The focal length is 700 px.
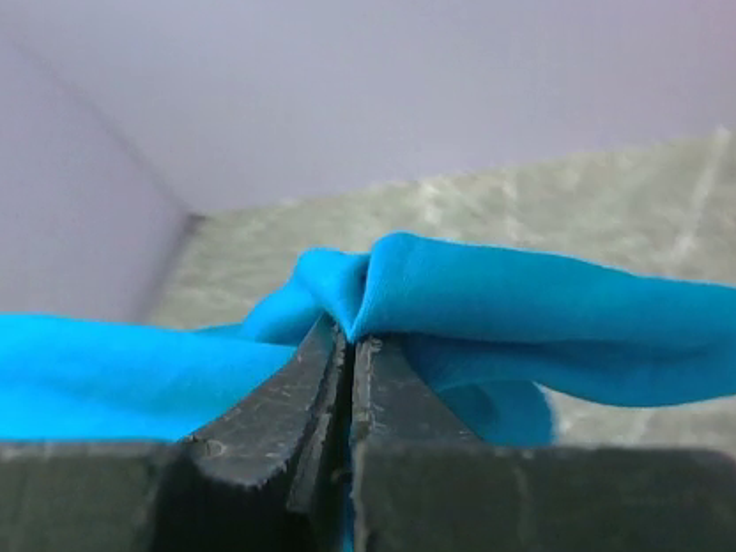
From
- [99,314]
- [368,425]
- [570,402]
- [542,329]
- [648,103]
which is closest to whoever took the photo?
[368,425]

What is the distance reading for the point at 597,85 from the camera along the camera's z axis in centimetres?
72.9

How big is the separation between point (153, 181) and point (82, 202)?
0.119m

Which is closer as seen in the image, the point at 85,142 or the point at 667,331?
the point at 667,331

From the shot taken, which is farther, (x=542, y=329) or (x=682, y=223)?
(x=682, y=223)

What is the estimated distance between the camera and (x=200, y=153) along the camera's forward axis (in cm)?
101.2

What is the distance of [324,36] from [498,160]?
251 millimetres

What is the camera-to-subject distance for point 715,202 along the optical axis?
25.49 inches

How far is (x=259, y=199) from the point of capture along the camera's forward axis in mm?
1037

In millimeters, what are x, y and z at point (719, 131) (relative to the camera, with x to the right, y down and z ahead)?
(358, -147, 692)

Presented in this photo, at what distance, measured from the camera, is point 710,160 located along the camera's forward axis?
67.8cm

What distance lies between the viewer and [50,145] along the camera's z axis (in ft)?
3.224

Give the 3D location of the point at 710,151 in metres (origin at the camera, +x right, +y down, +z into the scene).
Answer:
(0.344, -0.125, 0.684)

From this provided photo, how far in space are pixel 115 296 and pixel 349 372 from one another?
1023 millimetres

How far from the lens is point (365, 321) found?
0.405 ft

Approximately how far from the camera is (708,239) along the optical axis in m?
0.630

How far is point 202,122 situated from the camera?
95.4 centimetres

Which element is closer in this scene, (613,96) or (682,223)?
(682,223)

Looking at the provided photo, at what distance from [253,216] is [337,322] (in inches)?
35.69

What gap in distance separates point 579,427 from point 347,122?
1.569 ft

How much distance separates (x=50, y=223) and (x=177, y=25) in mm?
351

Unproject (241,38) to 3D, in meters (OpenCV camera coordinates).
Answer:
(-0.149, -0.280, 0.806)

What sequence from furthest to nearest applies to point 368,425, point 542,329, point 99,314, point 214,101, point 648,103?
1. point 99,314
2. point 214,101
3. point 648,103
4. point 542,329
5. point 368,425
